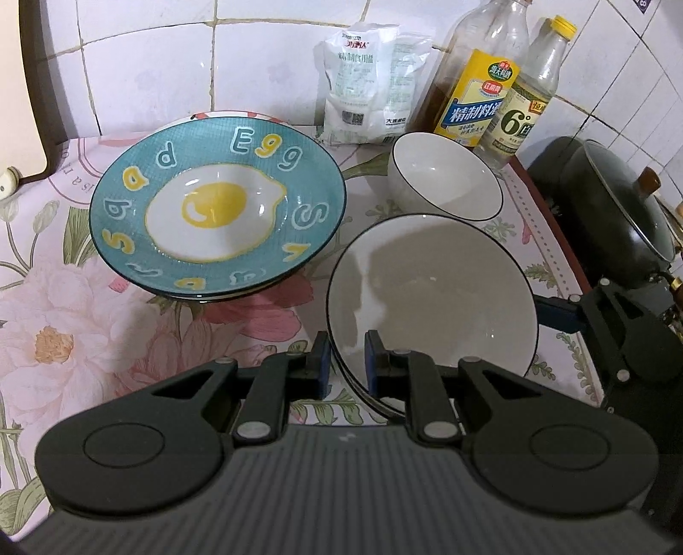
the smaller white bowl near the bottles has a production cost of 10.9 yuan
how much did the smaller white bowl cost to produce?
10.9 yuan
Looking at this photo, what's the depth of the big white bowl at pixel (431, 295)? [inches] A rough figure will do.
The distance from the camera to the big white bowl at pixel (431, 295) is 8 inches.
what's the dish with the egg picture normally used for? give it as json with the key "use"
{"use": "serving food"}
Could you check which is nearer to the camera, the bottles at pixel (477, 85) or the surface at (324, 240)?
In this photo, of the bottles at pixel (477, 85) and the surface at (324, 240), the one closer to the camera is the surface at (324, 240).
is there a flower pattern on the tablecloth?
yes, there is
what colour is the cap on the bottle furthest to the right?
yellow
